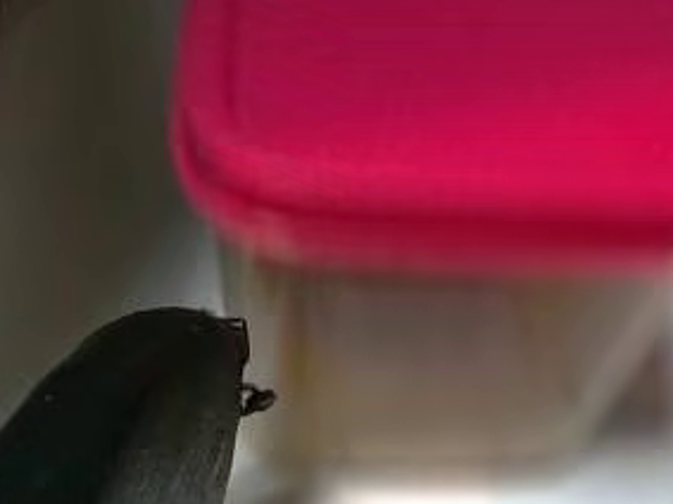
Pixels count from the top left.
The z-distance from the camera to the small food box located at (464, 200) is 9 cm.
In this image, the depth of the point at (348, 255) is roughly 9 cm.
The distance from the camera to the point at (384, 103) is 9 cm.
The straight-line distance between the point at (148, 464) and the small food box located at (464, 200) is 3 cm.
